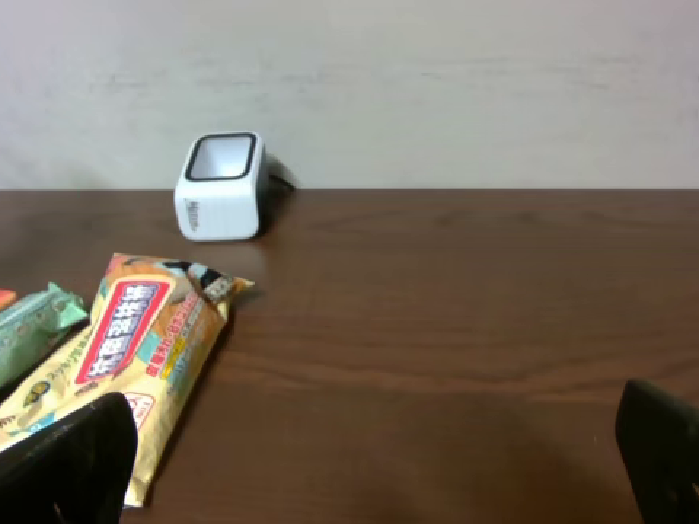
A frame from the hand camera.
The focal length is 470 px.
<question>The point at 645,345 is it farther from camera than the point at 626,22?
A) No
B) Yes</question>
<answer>A) No</answer>
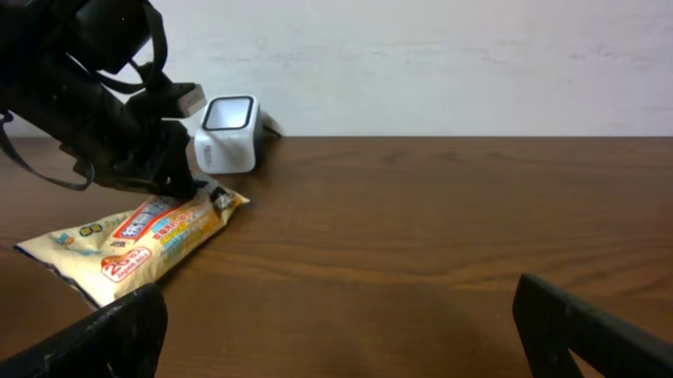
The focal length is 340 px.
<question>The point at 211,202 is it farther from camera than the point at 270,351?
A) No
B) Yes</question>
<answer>B) Yes</answer>
